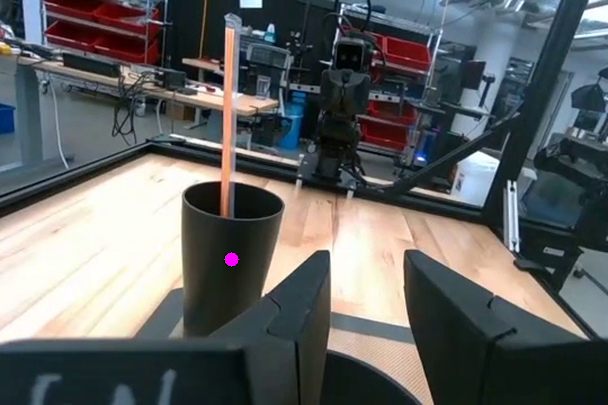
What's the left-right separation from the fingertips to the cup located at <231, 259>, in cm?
Something like 8.6 centimeters to the left.
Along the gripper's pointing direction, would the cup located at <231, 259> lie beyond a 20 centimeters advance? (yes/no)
No.
